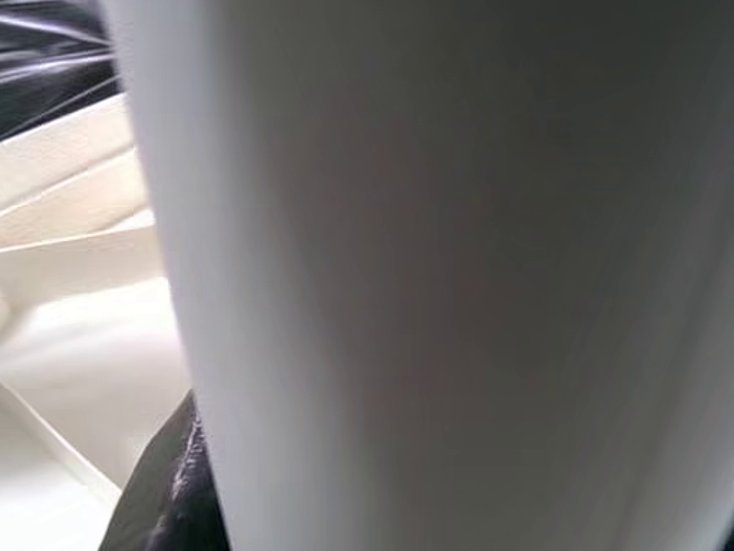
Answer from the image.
Estimate how far from the lens the spot at (322,263) is. [centimetres]
=> 5 cm.
Tell me if the spot at (384,501) is beyond 10 cm from the camera.
=> No.
What's the as-the-crow-flies distance from the spot at (384,501) to the spot at (458,86) in centimetres?
=> 4 cm.
How far away does the spot at (458,86) sit from the point where this was shot in centimetres?
=> 4 cm.
How far away from the viewer does the spot at (375,343) sit in centimetres?
=> 5 cm.
Depth to the spot at (193,458), please. [centimetres]
=> 7 cm.
what depth is the spot at (645,525) at
[centimetres]
=> 6 cm.
